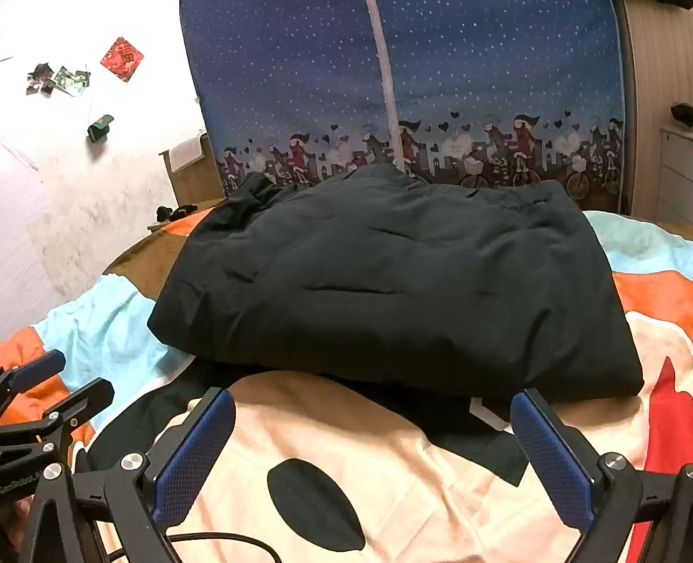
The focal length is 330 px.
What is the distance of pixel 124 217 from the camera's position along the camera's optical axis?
1862 mm

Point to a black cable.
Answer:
[239, 537]

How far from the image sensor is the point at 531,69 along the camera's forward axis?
0.712m

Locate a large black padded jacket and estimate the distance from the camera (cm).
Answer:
(394,294), 25.9 cm

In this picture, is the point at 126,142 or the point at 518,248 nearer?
the point at 518,248

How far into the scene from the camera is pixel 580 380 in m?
0.199

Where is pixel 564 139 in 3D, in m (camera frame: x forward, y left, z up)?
(0.794, -0.657, 0.452)

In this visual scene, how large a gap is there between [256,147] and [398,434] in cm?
117.4

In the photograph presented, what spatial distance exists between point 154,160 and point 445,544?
8.203 feet

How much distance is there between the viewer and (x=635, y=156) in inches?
29.92

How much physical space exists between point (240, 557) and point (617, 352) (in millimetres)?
329

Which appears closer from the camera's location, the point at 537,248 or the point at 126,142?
the point at 537,248

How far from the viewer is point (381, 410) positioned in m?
0.276

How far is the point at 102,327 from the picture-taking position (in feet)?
1.414

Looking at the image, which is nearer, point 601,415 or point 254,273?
point 601,415

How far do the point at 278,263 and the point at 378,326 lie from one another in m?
0.118

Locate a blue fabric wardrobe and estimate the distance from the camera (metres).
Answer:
(400, 51), 0.813 metres

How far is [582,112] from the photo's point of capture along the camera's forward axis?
735mm

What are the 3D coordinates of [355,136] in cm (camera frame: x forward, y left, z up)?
(99.0, -2.1, 46.3)

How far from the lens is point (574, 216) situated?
11.44 inches
